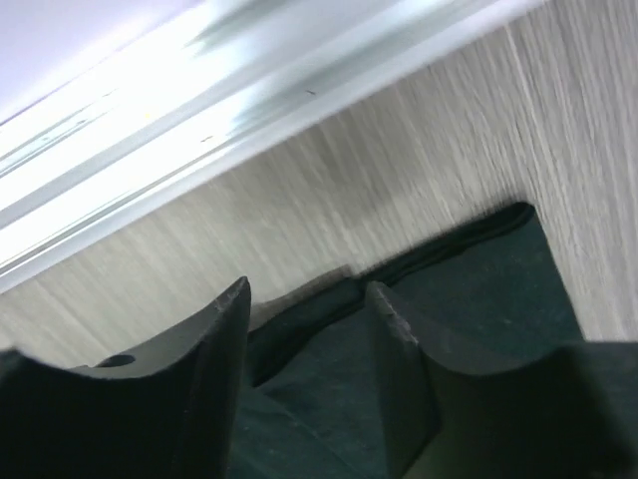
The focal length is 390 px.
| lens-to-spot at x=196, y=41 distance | 14 centimeters |
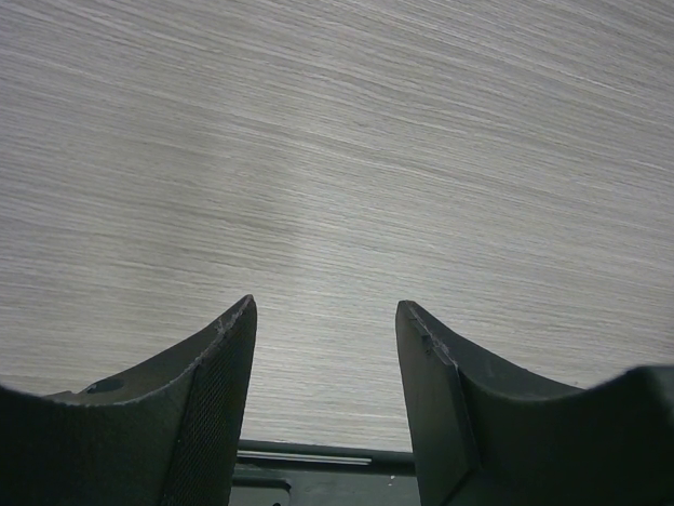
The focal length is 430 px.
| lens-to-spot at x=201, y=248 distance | 29 centimeters |
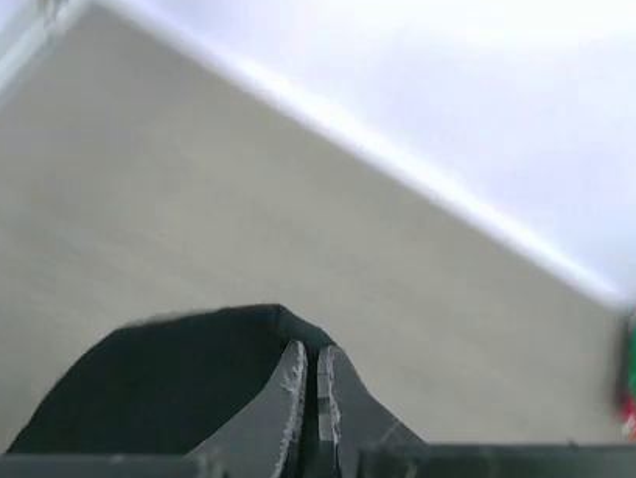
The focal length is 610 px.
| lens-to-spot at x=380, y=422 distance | 9 centimeters |
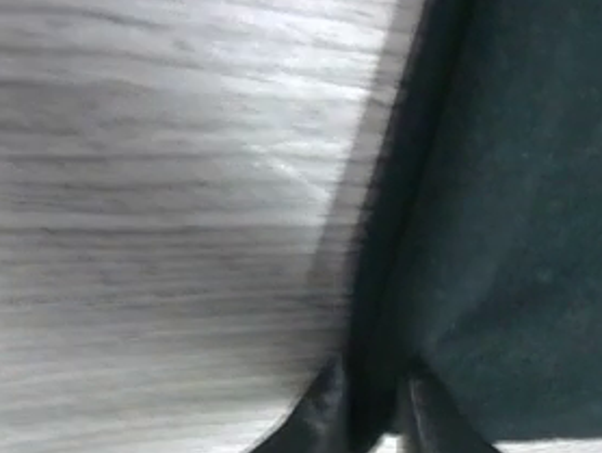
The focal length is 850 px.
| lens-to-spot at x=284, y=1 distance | 11 centimeters |
